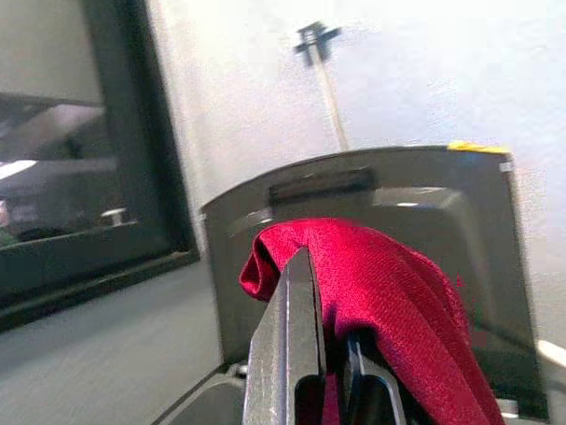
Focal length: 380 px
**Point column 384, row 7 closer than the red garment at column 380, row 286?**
no

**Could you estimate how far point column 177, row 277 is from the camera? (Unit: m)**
about 0.745 meters

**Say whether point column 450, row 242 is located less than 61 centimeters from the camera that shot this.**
yes

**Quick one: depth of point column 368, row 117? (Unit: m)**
about 0.576 meters

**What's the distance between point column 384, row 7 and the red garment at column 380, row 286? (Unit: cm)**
about 57.0 centimeters

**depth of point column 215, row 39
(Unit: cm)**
about 69.7 centimeters

